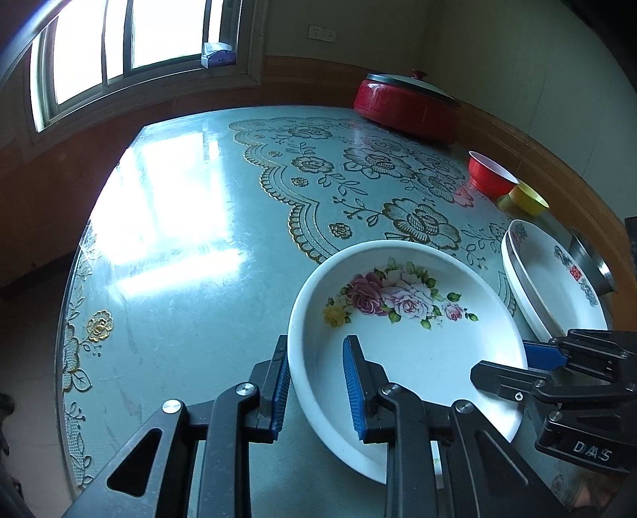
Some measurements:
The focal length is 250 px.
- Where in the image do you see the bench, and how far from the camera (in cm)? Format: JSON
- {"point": null, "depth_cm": null}
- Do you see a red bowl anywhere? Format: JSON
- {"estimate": true}
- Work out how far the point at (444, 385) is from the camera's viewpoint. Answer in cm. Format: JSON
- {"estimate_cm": 12.2}
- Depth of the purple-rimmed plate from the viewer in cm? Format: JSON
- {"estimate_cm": null}
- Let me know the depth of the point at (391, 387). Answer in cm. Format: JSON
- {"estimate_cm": 7.8}
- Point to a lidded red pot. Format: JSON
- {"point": [405, 104]}
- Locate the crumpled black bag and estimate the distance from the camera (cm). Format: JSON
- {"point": null, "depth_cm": null}
